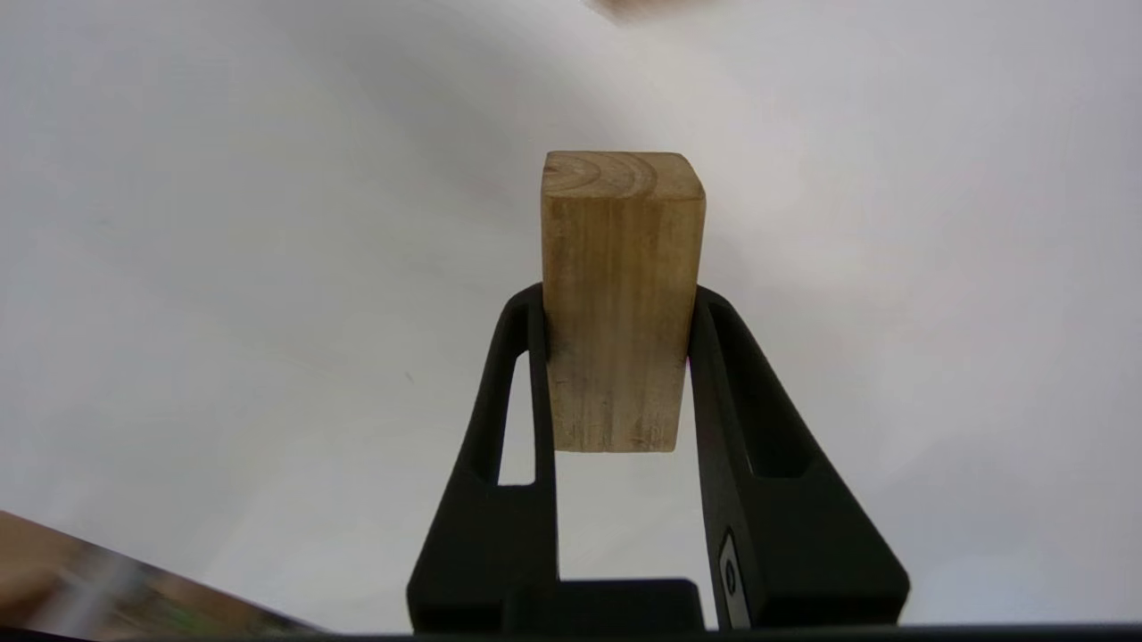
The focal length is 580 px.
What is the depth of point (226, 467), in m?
0.256
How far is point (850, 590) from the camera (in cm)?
6.3
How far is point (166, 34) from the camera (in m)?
0.176
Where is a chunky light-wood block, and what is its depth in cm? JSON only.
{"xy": [624, 197], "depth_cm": 10.0}
